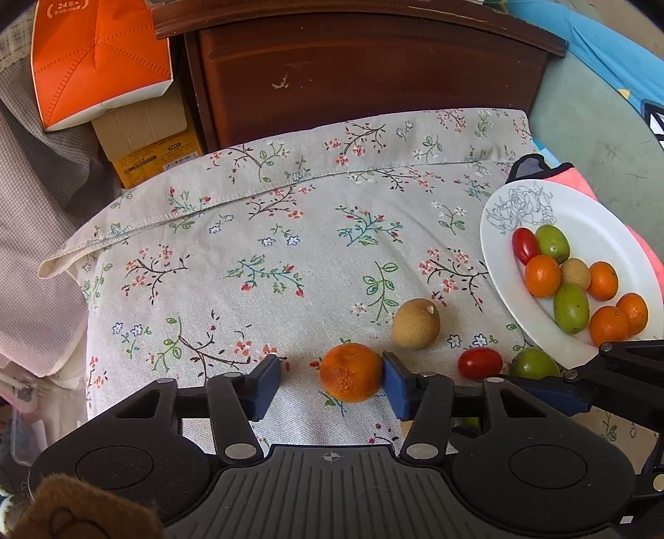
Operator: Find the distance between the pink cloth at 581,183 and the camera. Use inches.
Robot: Roughly 9.3 in.
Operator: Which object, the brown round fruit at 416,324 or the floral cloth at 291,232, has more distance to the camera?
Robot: Farther: the floral cloth
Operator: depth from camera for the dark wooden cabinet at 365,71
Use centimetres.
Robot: Roughly 23.9 cm from the viewpoint.
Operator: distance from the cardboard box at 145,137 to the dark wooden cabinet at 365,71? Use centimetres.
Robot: It's about 27.6 cm.
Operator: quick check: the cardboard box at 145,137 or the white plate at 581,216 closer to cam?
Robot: the white plate
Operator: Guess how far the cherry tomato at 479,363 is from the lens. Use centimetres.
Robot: Depth: 15.2 cm.
